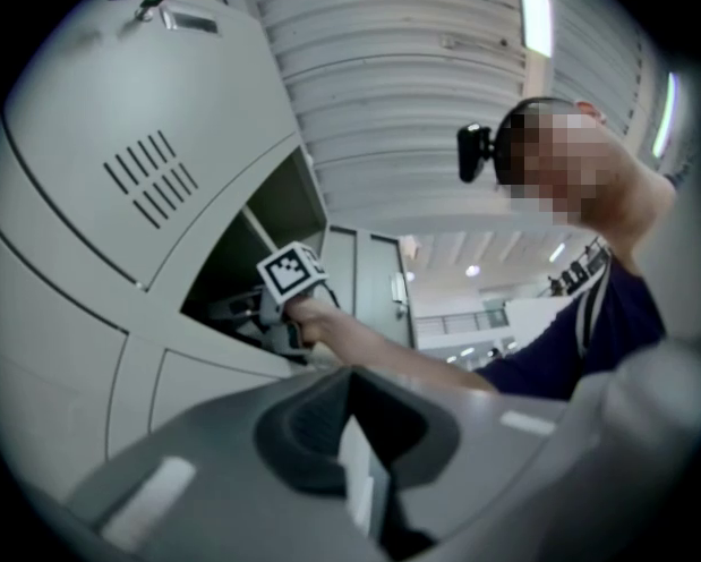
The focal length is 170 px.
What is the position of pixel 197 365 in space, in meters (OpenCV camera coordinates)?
(-0.129, 0.071, 0.106)

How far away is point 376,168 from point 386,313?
1.417m

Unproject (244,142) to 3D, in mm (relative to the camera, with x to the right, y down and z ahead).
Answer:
(-139, -182, 165)

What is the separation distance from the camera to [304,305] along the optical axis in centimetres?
25.1

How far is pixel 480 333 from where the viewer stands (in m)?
5.018

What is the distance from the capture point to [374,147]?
46.79 inches

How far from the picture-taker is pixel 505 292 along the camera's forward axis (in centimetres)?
437.8

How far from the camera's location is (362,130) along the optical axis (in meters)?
1.077

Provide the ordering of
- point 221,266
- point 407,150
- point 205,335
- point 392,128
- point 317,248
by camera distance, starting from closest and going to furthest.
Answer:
point 205,335 → point 221,266 → point 317,248 → point 392,128 → point 407,150

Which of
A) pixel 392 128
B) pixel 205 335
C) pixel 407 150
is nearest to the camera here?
pixel 205 335

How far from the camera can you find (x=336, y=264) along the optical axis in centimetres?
46.6

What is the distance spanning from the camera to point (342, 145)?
118.6cm

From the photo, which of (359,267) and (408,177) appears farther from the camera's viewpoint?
(408,177)

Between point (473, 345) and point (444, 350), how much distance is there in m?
1.093

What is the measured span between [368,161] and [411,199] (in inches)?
22.95

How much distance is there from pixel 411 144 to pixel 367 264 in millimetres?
1324

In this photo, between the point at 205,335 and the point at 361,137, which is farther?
the point at 361,137

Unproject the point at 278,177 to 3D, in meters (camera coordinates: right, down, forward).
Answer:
(-0.192, -0.277, 0.394)

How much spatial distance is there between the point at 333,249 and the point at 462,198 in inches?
67.38

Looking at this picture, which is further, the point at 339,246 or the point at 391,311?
the point at 339,246

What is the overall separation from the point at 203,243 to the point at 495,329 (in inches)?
276.27

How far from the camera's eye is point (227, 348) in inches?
5.58

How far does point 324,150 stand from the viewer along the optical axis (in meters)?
1.222
